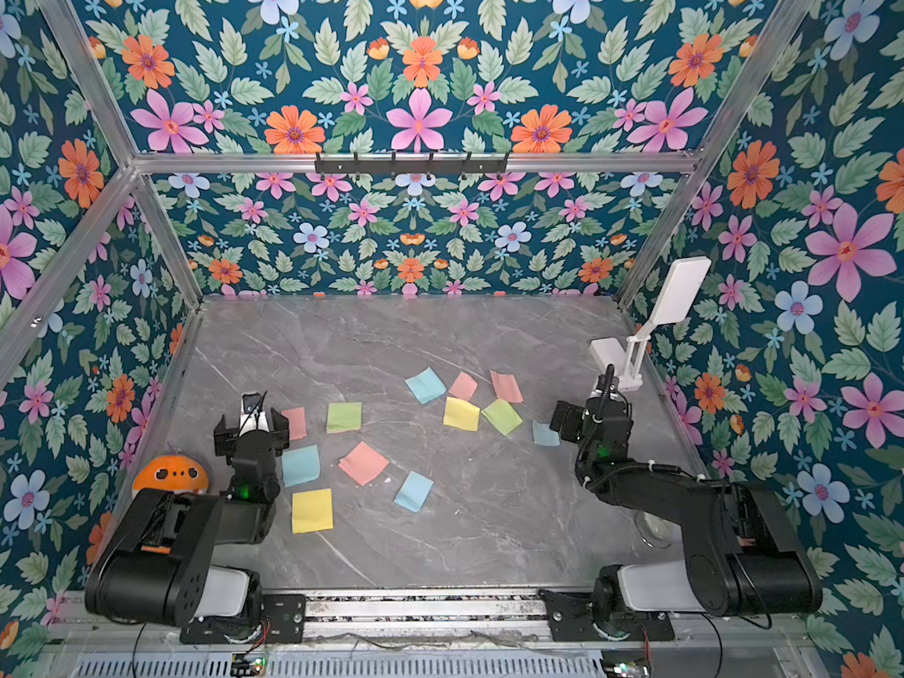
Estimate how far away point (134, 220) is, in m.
0.999
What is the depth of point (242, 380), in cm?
106.4
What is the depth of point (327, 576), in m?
0.804
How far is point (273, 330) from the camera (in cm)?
116.3
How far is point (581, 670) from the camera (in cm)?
70.9
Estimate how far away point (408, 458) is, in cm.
93.6
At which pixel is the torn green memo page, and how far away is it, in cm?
(500, 413), 100.6 cm
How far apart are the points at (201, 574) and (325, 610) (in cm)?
37.8
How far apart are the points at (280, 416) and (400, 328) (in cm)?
42.4
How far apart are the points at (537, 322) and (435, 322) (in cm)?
26.7
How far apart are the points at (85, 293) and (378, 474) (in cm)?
65.7
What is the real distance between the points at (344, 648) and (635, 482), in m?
0.521
